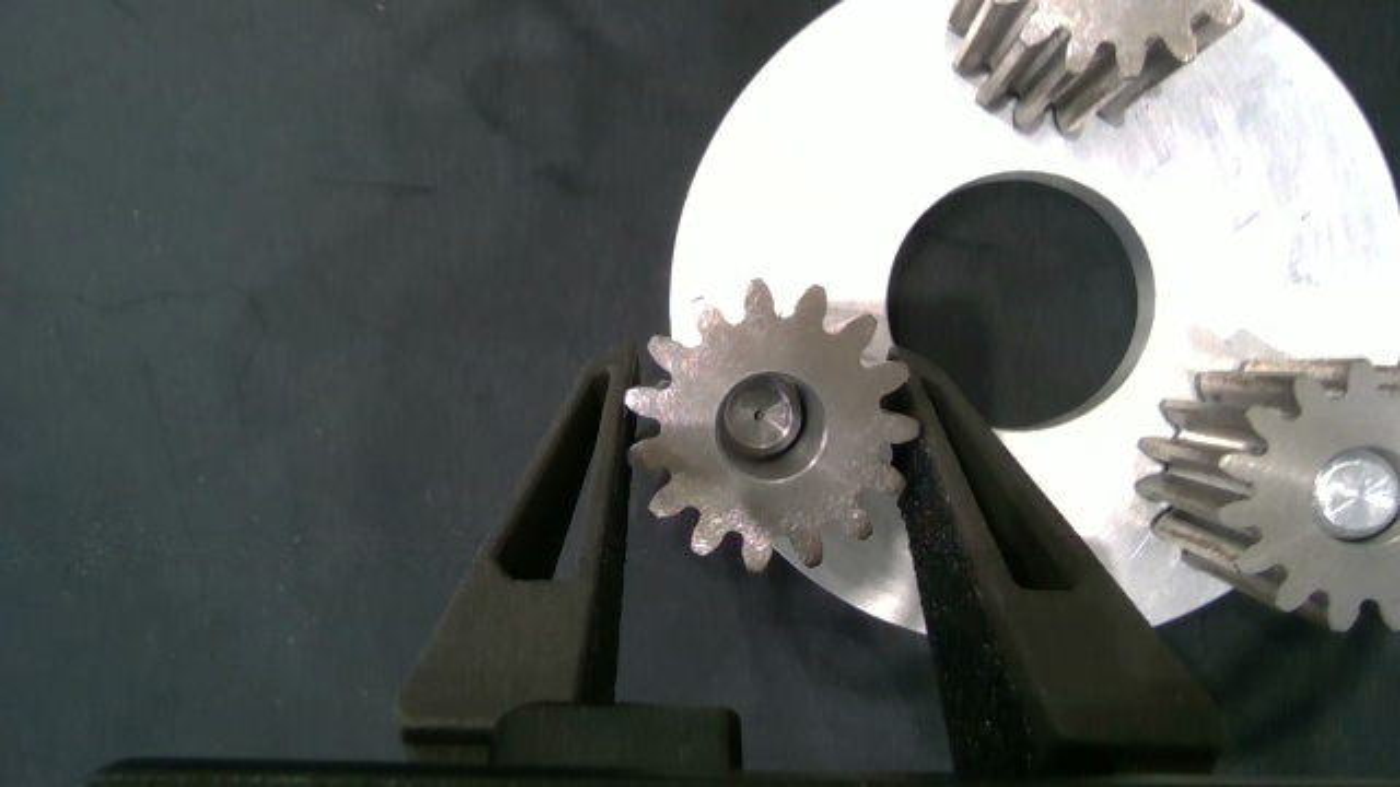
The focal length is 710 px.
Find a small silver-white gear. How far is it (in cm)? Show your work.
Position in the image: (771, 447)
Edges: (655, 496), (891, 363)
Size in the image = √((891 - 655)² + (496 - 363)²) = 271 px
Real size ≈ 3.9 cm
Depth = focal length · real size / size in the image = 710 · 3.9 / 271 = 10.2 cm
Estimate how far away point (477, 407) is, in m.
0.161
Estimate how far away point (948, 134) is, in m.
0.137
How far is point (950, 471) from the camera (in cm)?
9.3
